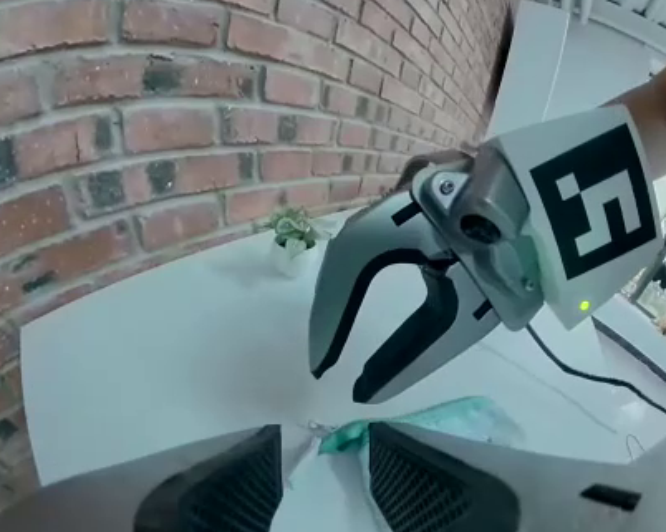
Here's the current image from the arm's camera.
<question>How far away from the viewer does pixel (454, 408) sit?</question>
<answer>16.9 centimetres</answer>
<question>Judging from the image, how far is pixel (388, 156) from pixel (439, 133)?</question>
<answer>38.6 centimetres</answer>
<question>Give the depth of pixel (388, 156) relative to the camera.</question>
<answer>65.5 centimetres</answer>
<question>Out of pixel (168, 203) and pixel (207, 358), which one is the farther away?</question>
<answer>Pixel (168, 203)</answer>
